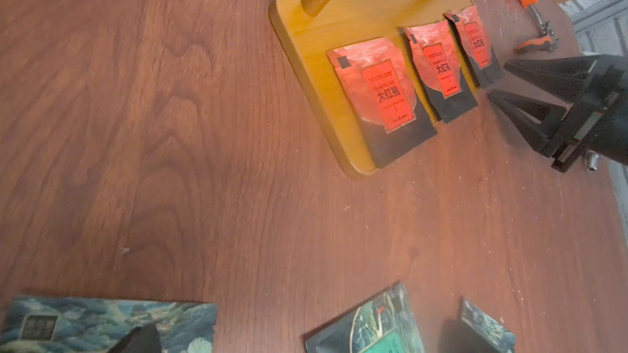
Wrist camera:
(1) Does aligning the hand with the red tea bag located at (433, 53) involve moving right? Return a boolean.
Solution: True
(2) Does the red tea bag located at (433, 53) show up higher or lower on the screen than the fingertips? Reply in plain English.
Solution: The red tea bag located at (433, 53) is higher in the photo.
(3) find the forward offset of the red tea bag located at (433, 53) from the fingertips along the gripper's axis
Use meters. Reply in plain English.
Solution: Depth-wise, along the approach, the red tea bag located at (433, 53) lies in front of the fingers by 0.244 meters.
